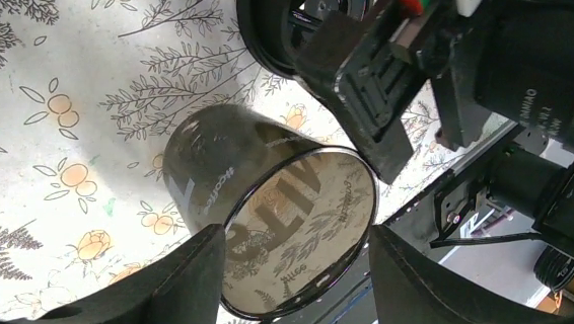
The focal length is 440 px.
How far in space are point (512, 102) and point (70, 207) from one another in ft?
0.674

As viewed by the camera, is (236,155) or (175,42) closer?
(236,155)

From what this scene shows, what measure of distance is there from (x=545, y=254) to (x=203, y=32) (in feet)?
2.414

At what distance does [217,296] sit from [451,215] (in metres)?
0.377

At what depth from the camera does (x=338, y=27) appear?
0.123 m

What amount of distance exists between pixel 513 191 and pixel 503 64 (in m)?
0.356

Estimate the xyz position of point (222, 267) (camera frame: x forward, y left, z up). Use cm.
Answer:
(14.1, 2.1, -3.4)

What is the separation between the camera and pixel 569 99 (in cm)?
12.4

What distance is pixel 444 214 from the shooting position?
445 mm

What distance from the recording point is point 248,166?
17.3 cm

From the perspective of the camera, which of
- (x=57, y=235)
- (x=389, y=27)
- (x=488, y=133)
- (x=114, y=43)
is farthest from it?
(x=488, y=133)

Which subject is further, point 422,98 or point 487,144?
point 487,144

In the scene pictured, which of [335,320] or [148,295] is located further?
[335,320]

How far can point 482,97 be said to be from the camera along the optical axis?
149 mm

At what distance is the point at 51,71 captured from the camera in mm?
193

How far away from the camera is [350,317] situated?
0.429 metres

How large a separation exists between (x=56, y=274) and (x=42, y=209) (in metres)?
0.041

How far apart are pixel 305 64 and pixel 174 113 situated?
0.129 m

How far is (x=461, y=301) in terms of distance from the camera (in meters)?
0.078

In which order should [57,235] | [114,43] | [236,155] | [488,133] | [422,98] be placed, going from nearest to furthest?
[236,155] < [114,43] < [57,235] < [422,98] < [488,133]

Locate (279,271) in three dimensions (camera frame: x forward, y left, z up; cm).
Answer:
(20.3, 0.3, -5.2)

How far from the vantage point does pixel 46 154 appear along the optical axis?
0.206 metres

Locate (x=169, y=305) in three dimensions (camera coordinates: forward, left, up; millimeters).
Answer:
(87, 23, -28)
